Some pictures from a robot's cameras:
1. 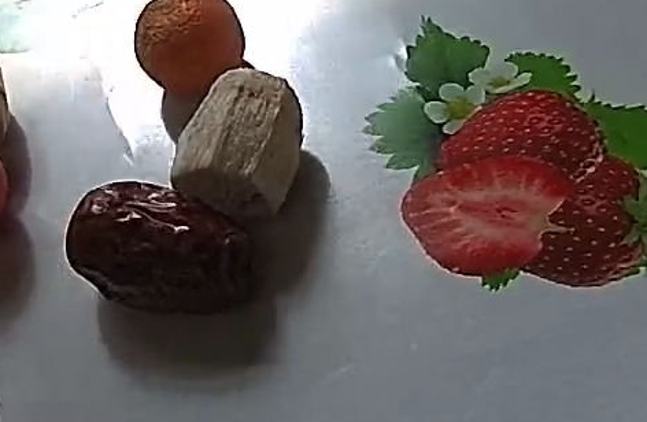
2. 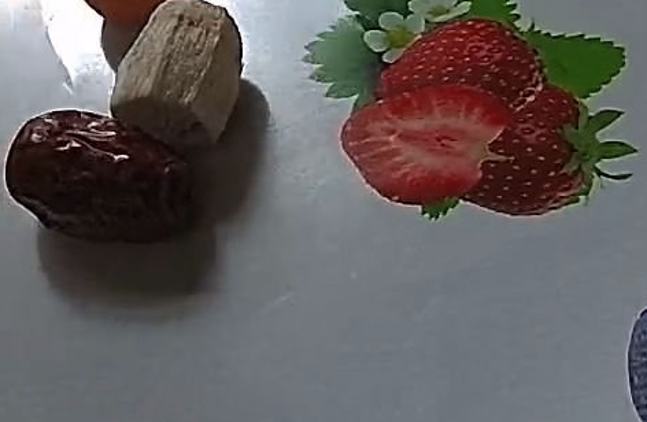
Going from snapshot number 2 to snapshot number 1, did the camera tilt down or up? up
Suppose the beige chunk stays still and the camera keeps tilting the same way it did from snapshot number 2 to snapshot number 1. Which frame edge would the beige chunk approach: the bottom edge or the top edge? the bottom edge
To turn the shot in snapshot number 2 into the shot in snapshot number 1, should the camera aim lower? no
